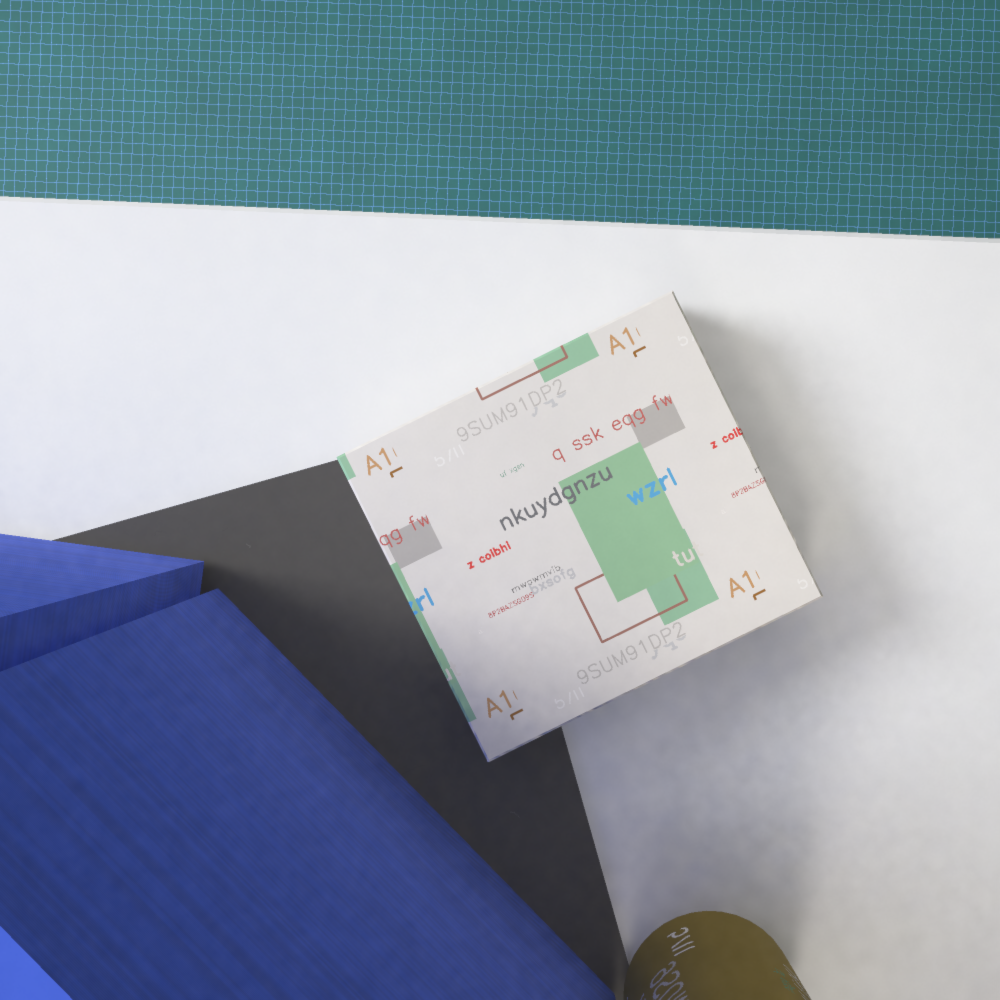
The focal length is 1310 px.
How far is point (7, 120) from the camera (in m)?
1.303
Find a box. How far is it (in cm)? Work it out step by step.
Location: (580, 526)
Endpoints: (412, 609), (747, 444)
Span in the image = √((747 − 412)² + (609 − 444)²) = 373 px
Physical span ≈ 12.4 cm
Distance from the camera = focal length × physical span ÷ span in the image = 1310 × 12.4 ÷ 373 = 43.5 cm
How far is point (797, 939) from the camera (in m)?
0.469
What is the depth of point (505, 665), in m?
0.435
